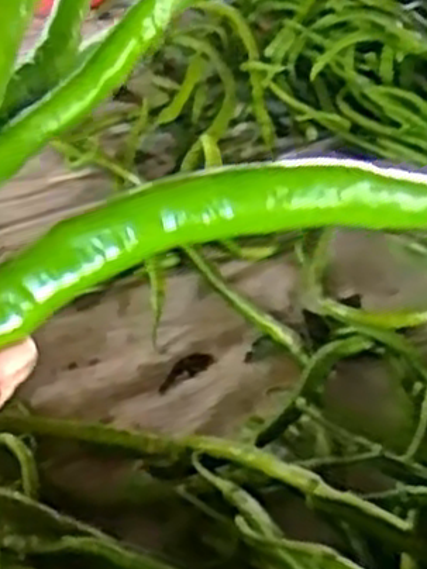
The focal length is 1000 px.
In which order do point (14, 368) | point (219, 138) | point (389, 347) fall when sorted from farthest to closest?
point (219, 138), point (389, 347), point (14, 368)

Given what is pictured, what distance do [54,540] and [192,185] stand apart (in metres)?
0.49

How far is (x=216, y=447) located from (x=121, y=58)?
1.707 feet

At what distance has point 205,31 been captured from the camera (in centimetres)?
126.6

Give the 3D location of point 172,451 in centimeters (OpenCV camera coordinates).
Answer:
(-3.3, 12.7, 79.0)

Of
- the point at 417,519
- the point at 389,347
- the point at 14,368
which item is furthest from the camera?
the point at 389,347

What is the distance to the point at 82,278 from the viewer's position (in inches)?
9.79

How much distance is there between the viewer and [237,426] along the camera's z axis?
83.8 centimetres

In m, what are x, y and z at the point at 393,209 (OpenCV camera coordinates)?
(0.049, -0.021, 0.283)

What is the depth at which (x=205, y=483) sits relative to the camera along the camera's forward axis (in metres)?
0.78

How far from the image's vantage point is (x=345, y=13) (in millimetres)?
1151

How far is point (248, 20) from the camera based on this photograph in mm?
1288

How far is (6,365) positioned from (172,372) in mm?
633

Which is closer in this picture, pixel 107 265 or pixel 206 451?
pixel 107 265

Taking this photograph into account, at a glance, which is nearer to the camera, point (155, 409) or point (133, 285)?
point (155, 409)

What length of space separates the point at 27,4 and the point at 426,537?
0.56 m

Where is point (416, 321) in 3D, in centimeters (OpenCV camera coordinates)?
(17.7, 3.1, 91.9)

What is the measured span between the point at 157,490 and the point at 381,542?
0.527 ft

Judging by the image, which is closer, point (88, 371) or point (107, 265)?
point (107, 265)

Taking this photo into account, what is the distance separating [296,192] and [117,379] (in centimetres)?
61.6

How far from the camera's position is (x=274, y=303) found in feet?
3.13

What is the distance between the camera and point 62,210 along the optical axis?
3.483 ft

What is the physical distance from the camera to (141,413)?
2.740 feet
